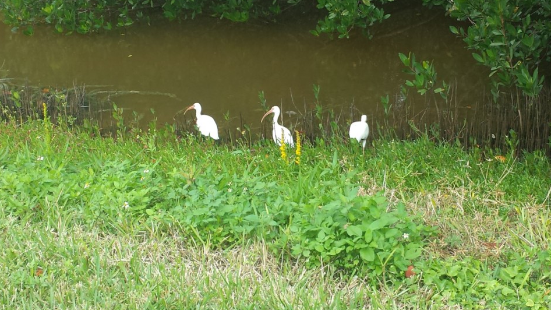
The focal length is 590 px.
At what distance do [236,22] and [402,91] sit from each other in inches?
235

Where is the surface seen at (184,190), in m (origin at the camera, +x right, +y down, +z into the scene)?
(-0.59, 0.23, 3.87)

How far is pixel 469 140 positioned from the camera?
525 centimetres

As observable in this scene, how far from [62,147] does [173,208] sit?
83.7 inches

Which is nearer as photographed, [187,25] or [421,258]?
[421,258]

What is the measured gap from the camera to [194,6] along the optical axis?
969 centimetres

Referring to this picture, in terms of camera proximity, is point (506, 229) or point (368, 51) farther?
point (368, 51)

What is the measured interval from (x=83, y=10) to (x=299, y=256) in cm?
921

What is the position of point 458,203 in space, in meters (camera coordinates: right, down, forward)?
(1.19, 0.31, 3.84)

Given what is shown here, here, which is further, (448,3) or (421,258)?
(448,3)

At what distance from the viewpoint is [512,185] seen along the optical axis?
13.4 ft

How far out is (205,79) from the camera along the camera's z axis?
922cm

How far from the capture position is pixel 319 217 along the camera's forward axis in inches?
128

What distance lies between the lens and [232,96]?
8497mm

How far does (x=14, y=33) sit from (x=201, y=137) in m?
8.29

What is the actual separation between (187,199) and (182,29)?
8.34 metres

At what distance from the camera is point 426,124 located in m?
5.31

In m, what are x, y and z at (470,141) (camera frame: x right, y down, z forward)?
(1.66, -0.11, 5.05)

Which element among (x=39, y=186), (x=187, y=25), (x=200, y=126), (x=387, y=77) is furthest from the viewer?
(x=187, y=25)

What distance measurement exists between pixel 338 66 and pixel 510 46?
468 centimetres

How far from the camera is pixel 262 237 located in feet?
11.1

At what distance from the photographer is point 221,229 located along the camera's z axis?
11.4 feet

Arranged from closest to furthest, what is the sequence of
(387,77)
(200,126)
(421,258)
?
(421,258), (200,126), (387,77)
